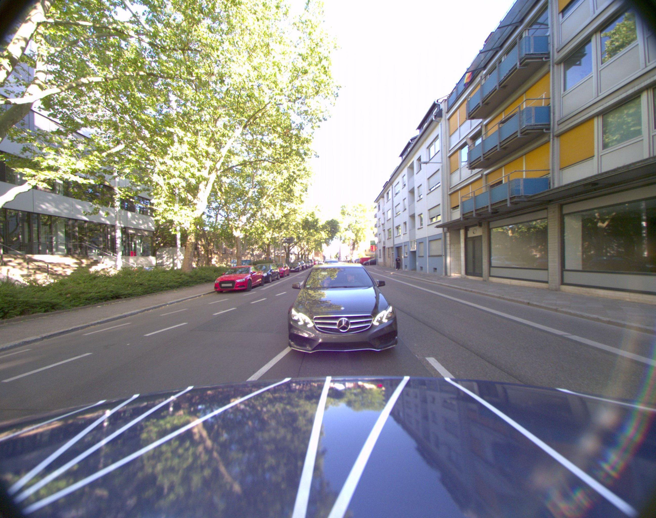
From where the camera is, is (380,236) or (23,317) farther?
(380,236)

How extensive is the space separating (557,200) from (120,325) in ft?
50.5

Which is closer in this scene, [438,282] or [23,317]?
[23,317]

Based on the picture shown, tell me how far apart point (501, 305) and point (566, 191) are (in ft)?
13.9

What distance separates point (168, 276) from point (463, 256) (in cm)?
1853

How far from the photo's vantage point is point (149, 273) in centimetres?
1253

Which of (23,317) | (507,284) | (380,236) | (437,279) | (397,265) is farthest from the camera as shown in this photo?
(380,236)

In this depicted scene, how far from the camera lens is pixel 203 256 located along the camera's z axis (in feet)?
141

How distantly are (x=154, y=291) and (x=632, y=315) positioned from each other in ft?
56.0

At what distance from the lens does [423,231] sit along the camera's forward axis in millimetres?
21893

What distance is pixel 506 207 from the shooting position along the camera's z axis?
9.73 m

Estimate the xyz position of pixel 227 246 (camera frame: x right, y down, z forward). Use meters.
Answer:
(-20.83, -3.04, 47.34)

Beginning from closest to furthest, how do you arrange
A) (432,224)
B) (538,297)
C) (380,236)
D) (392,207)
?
(538,297)
(432,224)
(392,207)
(380,236)

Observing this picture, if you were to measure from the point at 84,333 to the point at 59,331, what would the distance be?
551 mm

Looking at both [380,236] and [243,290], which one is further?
[380,236]

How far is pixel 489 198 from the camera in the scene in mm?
10492

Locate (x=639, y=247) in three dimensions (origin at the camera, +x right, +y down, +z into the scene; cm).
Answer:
(1710, -78, 1268)

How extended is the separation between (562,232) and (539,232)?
486 centimetres

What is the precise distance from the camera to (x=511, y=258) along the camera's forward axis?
12767 mm

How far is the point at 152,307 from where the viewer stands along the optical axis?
896 centimetres

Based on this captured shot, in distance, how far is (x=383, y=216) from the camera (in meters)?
40.0

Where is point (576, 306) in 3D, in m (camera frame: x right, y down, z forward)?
(7.53, 1.39, 7.03)

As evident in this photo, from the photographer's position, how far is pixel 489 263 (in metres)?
12.8
